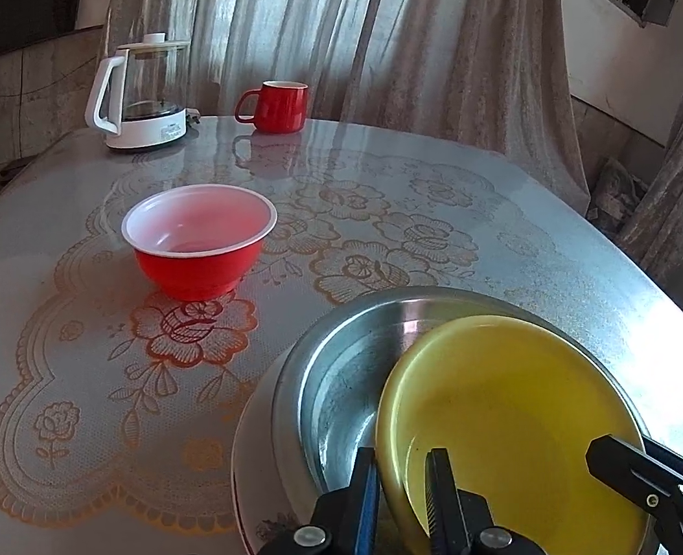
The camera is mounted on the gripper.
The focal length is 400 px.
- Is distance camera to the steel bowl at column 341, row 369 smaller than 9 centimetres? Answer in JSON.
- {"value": false}
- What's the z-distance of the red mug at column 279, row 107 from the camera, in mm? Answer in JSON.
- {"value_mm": 628}
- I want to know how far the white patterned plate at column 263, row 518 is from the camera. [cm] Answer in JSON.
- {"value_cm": 12.4}
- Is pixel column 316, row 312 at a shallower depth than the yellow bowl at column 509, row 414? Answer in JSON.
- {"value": false}
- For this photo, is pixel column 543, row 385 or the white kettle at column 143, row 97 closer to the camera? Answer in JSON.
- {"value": "pixel column 543, row 385"}
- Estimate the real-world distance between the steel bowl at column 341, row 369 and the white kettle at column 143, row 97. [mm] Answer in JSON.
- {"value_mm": 539}
